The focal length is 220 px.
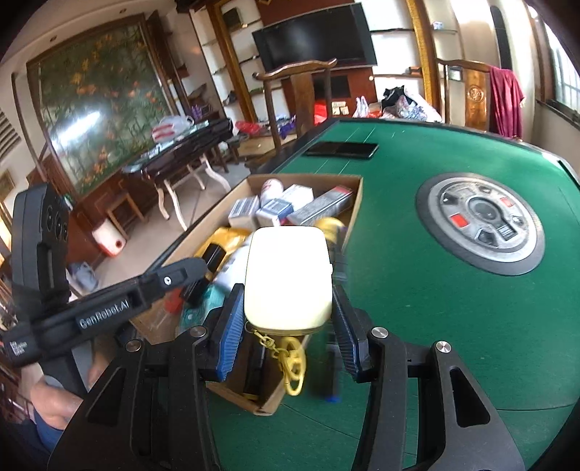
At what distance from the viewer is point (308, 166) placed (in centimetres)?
43.2

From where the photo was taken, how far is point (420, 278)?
0.631 ft

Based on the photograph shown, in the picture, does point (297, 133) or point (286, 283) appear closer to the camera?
point (286, 283)

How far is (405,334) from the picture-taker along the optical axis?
158mm

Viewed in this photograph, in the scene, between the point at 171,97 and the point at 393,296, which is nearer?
the point at 393,296

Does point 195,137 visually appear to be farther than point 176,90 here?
No

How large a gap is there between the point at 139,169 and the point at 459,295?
5.482 ft

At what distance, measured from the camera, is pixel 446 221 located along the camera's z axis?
232 mm

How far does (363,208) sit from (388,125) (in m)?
0.412

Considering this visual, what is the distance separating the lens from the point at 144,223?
2.271 metres

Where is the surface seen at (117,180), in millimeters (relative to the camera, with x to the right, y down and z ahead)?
(-1996, -661, 2022)

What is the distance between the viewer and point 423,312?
166 millimetres

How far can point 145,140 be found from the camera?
2.330 metres

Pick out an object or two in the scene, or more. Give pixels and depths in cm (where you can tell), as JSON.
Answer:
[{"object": "pale case", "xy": [288, 268], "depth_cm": 11.3}, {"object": "blurry dark stick", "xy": [330, 380], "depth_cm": 14.8}, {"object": "yellow chain", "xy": [290, 362]}]

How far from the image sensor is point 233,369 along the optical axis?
17.0cm

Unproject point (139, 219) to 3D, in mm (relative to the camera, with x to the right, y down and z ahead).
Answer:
(-1802, -211, 2295)

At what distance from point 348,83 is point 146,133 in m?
2.537

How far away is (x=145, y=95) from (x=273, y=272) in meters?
3.374
